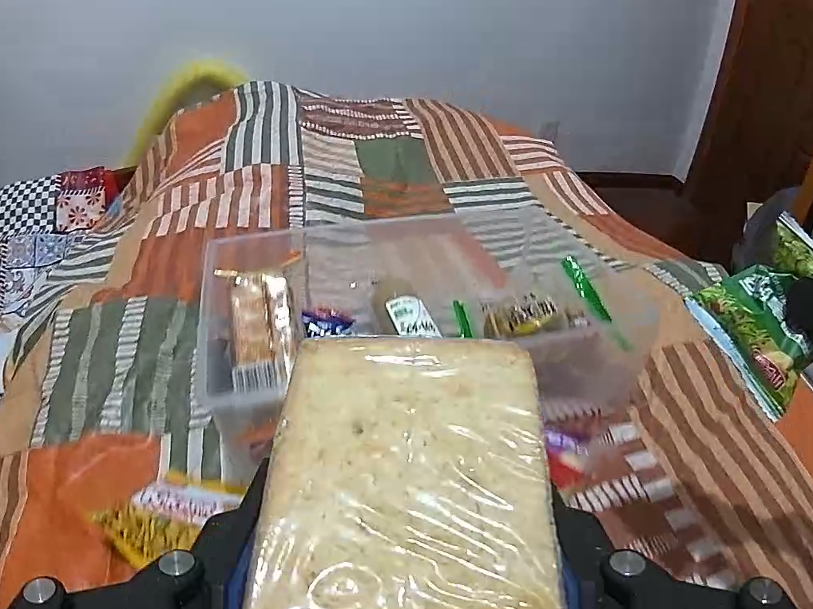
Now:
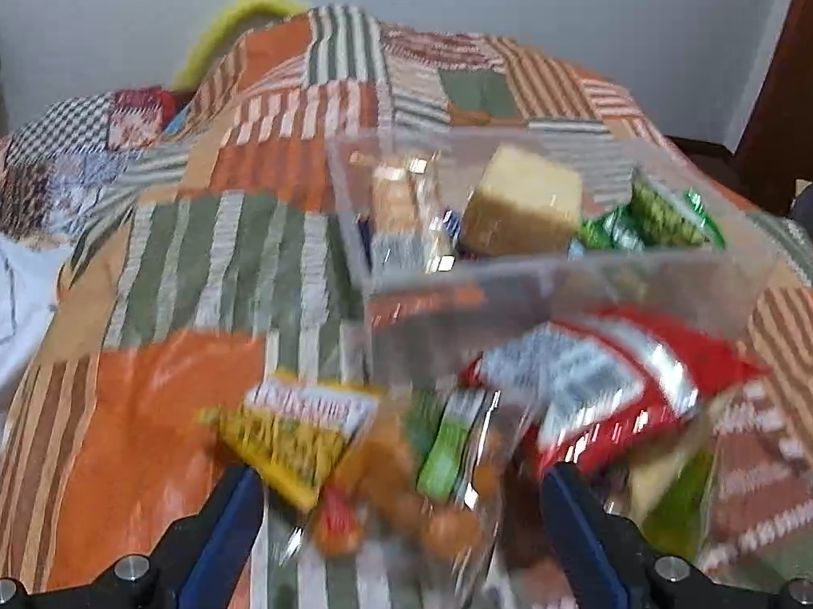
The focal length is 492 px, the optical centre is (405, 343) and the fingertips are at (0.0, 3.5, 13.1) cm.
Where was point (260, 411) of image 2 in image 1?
[143, 511]
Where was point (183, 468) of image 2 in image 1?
[87, 557]
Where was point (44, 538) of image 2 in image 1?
out of view
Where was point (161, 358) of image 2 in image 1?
[75, 456]
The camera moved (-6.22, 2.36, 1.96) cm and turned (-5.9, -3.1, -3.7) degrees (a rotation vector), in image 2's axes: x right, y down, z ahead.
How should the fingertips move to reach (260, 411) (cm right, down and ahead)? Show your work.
Same point in image 1: (143, 511)
Lens distortion: too large to triangulate
Estimated depth ≈ 20.6 cm
Right of the camera ≈ -6.3 cm
Down from the camera ≈ 3.0 cm
From the fingertips = (right, down, depth) - fingertips = (-6.3, 3.0, 20.6) - (0.0, 3.5, 13.1) = (-6.3, -0.5, 7.5) cm
Is that point where the fingertips would close? no
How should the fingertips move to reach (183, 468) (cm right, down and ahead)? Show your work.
Same point in image 1: (87, 557)
Lens distortion: too large to triangulate
Estimated depth ≈ 20.5 cm
Right of the camera ≈ -10.2 cm
Down from the camera ≈ 5.8 cm
From the fingertips = (right, down, depth) - fingertips = (-10.2, 5.8, 20.5) - (0.0, 3.5, 13.1) = (-10.2, 2.3, 7.4) cm
Is that point where the fingertips would close? no
